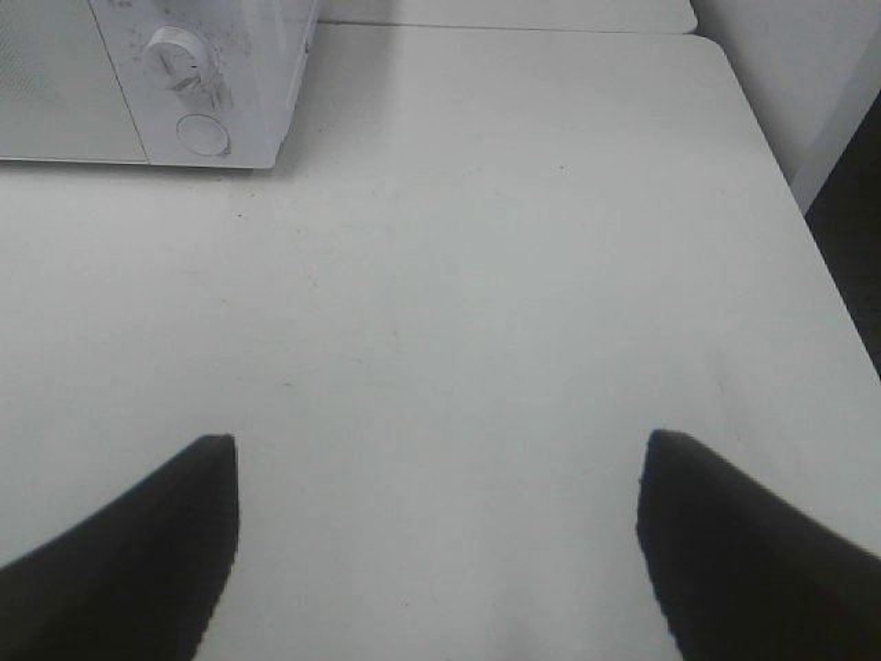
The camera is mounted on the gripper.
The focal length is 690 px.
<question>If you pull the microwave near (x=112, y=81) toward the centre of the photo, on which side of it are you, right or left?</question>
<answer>right</answer>
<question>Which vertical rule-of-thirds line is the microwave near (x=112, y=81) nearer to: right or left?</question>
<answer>left</answer>
